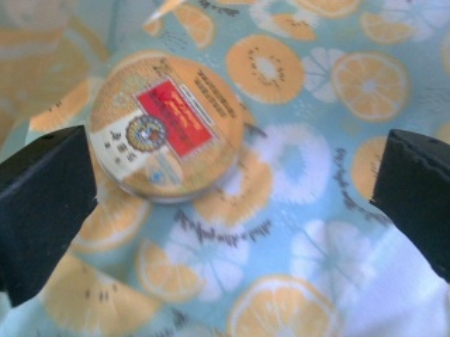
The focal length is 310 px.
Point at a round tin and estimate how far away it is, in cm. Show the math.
Position in the image: (166, 115)
Opposite edges: (94, 104), (238, 152)
Apparent size = √((238 - 94)² + (152 - 104)²) = 152 px
Actual size ≈ 6.9 cm
Distance from the camera = focal length · actual size / apparent size = 310 · 6.9 / 152 = 14.1 cm
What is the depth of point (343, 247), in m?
0.153
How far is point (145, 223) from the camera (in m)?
0.146
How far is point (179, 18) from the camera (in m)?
0.187
